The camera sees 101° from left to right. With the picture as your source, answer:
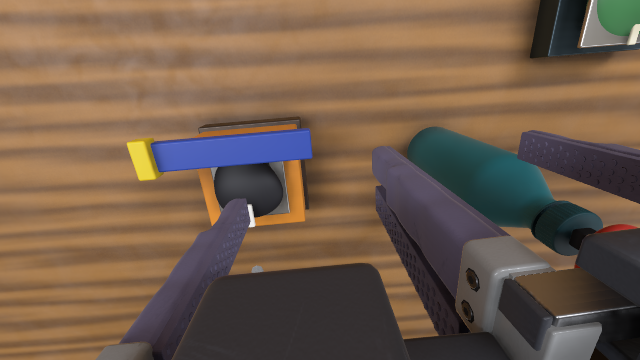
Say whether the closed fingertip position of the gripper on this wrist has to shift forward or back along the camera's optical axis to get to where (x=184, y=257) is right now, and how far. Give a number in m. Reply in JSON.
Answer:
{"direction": "back", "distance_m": 0.058}

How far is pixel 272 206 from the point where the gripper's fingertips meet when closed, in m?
0.125

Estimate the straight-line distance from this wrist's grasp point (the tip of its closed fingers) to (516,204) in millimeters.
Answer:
152

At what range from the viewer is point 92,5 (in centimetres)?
28.3

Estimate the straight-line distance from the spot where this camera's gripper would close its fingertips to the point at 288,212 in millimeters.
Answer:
142

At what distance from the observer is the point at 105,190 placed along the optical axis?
0.357 m

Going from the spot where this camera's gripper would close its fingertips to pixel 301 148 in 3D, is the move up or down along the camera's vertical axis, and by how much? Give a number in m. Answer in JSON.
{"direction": "up", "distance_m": 0.042}

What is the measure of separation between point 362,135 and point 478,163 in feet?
0.502

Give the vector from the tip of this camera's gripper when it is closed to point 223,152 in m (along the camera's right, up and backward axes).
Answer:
(-0.078, 0.039, -0.061)

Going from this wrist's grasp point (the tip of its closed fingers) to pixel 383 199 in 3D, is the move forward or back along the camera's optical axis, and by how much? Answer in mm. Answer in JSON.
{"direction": "back", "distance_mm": 22}

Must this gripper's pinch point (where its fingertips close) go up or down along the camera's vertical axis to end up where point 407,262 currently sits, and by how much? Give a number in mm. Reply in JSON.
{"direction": "down", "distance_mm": 20}

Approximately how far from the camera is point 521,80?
0.336m

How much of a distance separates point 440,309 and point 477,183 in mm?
168

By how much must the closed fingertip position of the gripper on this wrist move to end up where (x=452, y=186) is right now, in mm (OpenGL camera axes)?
(128, 9, -80)

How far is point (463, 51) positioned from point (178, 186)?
0.400 metres

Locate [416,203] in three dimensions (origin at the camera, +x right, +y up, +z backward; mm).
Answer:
(33, -8, -91)

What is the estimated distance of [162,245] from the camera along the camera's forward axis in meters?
0.391

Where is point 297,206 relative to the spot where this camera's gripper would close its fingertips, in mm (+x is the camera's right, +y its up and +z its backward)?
(-21, -16, -141)

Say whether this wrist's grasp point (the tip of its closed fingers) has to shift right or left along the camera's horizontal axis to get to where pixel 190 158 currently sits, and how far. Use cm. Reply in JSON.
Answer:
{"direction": "left", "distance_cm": 10.6}

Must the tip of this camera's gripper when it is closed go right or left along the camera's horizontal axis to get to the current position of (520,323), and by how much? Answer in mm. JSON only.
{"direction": "right", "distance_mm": 42}
